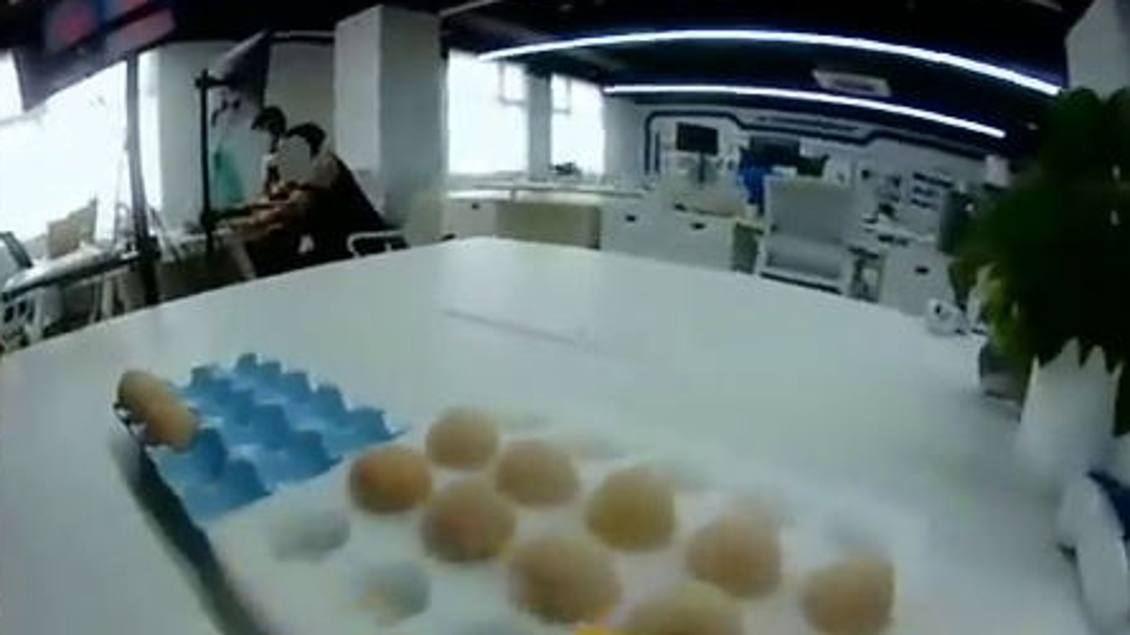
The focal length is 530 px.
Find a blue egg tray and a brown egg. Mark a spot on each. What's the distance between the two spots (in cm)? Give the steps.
Blue egg tray: pixel (275, 425), depth: about 33.1 cm
Brown egg: pixel (387, 481), depth: about 24.4 cm
Difference in the image plane: about 9.8 cm
Depth difference = 33.1 - 24.4 = 8.7 cm
Straight-line distance = sqrt(difference in the image plane^2 + depth difference^2) = sqrt(9.8^2 + 8.7^2) = 13.1 cm
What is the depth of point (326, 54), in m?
4.384
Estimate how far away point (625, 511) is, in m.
0.220
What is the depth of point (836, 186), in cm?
201.6
